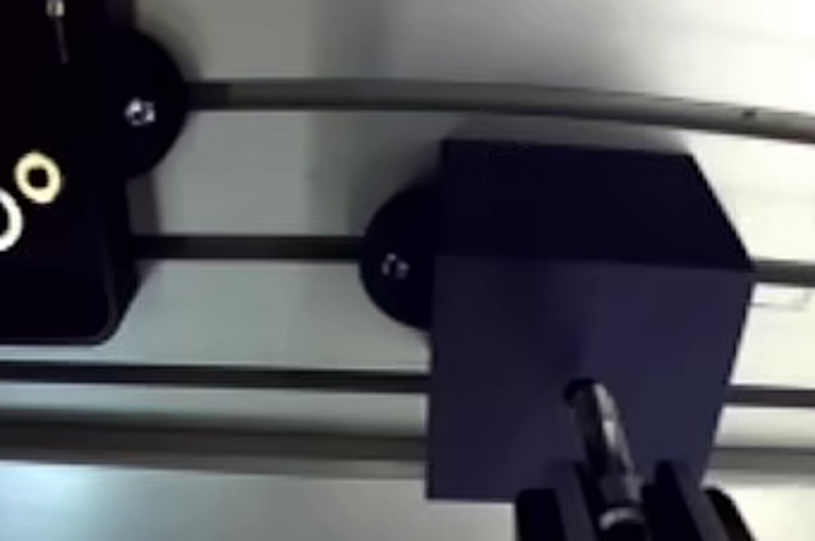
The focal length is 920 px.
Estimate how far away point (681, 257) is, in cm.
20.6
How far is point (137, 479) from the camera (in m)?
0.320
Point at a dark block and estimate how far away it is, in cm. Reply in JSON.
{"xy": [595, 278], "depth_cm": 20.4}
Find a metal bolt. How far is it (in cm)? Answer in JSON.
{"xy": [142, 111], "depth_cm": 23.4}
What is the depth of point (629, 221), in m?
0.219
